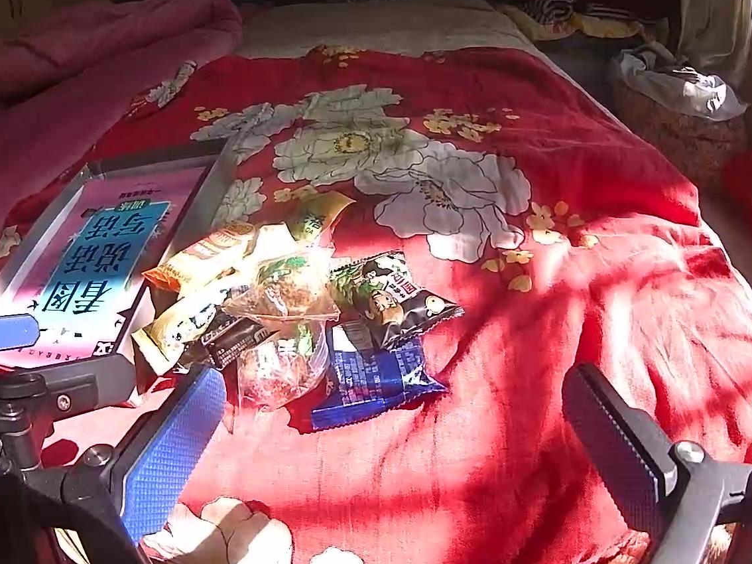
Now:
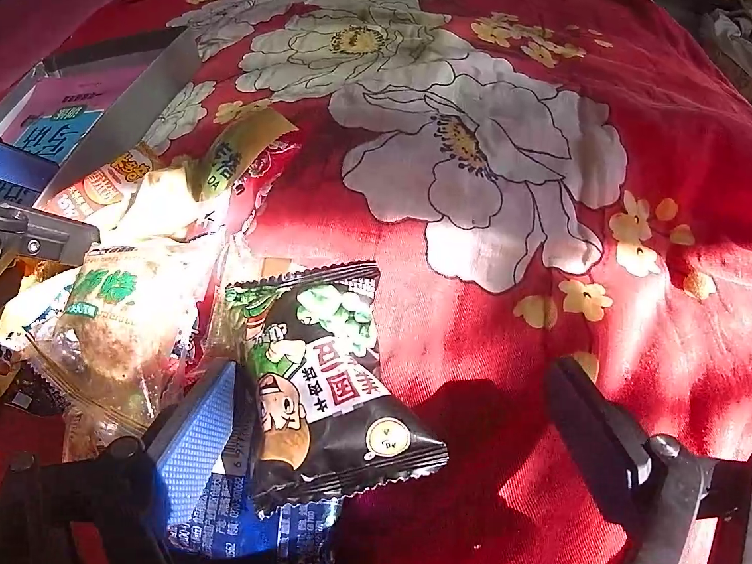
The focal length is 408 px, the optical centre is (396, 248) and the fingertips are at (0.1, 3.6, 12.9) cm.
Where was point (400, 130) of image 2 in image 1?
[401, 192]
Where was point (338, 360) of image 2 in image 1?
[403, 278]
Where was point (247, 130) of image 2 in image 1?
[322, 197]
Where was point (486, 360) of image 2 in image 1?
[472, 289]
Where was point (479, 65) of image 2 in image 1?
[436, 149]
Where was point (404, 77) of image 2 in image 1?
[393, 163]
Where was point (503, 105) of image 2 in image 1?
[454, 170]
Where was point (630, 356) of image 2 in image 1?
[549, 277]
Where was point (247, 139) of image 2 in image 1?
[324, 202]
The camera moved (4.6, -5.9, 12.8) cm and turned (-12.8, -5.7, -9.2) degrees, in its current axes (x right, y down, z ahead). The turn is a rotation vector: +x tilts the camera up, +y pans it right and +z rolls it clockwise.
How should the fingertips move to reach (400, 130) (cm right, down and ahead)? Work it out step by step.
In image 1: (401, 192)
Lens distortion: small
With the camera's turn undone = (401, 192) rotated by (12.8, 5.7, 9.2) degrees = (460, 99)
Parallax in x = 460 - 400 = 60 px
Pixels from centre = 460 - 396 = 64 px
Depth = (focal length * move right - pixels from centre * move ahead) / parallax = (408 * 4.6 - 64 * 12.8) / 60 = (1876.8 - 819.2) / 60 = 1057.6 / 60 = 17.6 cm
Right of the camera ~ 0.2 cm
Down from the camera ~ -5.3 cm
From the fingertips = (right, down, depth) - fingertips = (0.2, -5.3, 17.6) - (0.1, 3.6, 12.9) = (0.1, -8.9, 4.7) cm
Between the fingers? no
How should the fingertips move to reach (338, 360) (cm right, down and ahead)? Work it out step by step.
In image 1: (403, 278)
Lens distortion: small
With the camera's turn undone = (403, 278) rotated by (12.8, 5.7, 9.2) degrees = (446, 191)
Parallax in y = 191 - 360 = -169 px
Pixels from centre = 191 - 248 = -57 px
Depth = (focal length * move down - pixels from centre * move ahead) / parallax = (408 * (-5.9) - (-57) * 12.8) / (-169) = (-2407.2 - (-729.6)) / (-169) = -1677.6 / (-169) = 9.9 cm
Right of the camera = (x - centre x) * depth / focal length = (338 - 396) * 9.9 / 408 = -1.4 cm
Down from the camera = (y - centre y) * depth / focal length = (360 - 248) * 9.9 / 408 = 2.7 cm
From the fingertips = (right, down, depth) - fingertips = (-1.4, 2.7, 9.9) - (0.1, 3.6, 12.9) = (-1.5, -0.9, -3.0) cm
Between the fingers? maybe
